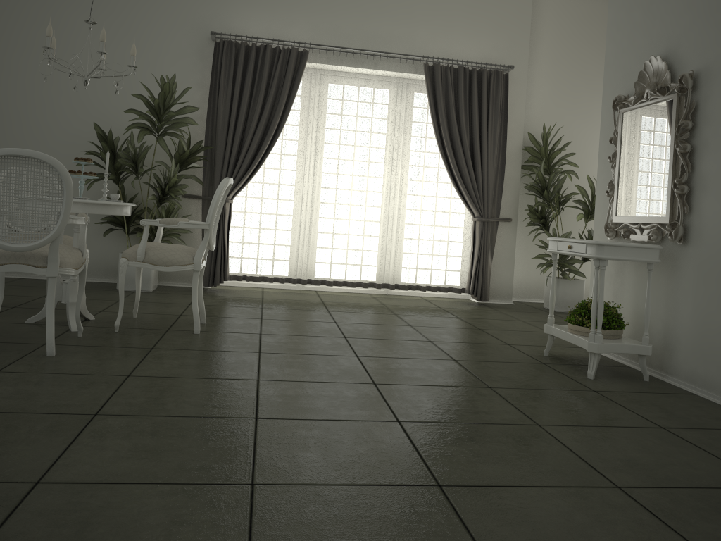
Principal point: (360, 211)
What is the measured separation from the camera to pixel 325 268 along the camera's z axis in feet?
22.2

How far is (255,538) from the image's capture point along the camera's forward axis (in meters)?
1.57

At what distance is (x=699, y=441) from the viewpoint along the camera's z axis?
8.56 ft

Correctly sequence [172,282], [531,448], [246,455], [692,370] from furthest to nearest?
[172,282]
[692,370]
[531,448]
[246,455]

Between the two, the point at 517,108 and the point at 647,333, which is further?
the point at 517,108

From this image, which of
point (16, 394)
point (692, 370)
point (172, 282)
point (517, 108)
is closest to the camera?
point (16, 394)

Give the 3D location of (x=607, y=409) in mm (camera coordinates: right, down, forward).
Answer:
(1188, 952, 2992)

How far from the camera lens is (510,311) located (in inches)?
254

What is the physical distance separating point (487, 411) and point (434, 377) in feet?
1.89

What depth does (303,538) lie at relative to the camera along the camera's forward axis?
1.59 metres

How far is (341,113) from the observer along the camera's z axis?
6744 mm

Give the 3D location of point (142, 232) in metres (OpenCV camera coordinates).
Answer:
(-2.17, 0.20, 6.18)

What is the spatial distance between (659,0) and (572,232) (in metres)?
3.87

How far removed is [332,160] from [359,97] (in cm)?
76

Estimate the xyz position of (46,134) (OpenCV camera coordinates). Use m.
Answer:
(-3.21, -0.79, 6.36)

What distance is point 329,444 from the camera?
2262mm

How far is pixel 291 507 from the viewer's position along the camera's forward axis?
1.75m

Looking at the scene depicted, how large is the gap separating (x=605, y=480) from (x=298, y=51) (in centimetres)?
540

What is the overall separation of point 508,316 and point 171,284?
3472 mm

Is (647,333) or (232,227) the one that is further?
(232,227)

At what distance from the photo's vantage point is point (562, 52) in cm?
752

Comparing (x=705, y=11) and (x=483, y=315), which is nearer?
(x=705, y=11)

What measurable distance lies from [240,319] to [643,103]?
10.7 ft
